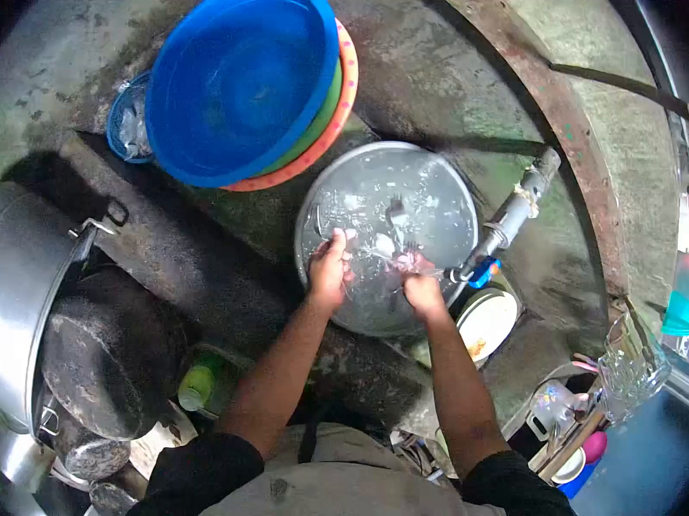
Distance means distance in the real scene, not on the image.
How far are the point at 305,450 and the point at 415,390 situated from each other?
13.38 inches

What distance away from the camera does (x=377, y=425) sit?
51.7 cm

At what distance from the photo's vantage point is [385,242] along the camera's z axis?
490 millimetres

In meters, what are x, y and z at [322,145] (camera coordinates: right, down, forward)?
(-0.028, -0.147, 0.322)

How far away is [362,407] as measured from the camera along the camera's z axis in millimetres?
501

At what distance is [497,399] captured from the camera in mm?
767

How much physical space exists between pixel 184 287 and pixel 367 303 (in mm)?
331

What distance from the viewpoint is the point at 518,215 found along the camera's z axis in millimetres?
221

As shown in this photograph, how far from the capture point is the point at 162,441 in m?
0.349

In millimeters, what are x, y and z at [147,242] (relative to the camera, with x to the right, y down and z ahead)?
(-318, -29, 342)

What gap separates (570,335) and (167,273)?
1.090 metres

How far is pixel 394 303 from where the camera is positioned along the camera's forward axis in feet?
1.725

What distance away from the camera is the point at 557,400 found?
1.753 ft

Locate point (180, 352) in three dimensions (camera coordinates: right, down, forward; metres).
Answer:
(-0.289, 0.164, 0.380)

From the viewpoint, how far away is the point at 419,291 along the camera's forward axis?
437mm

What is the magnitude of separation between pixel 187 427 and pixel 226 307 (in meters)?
0.330
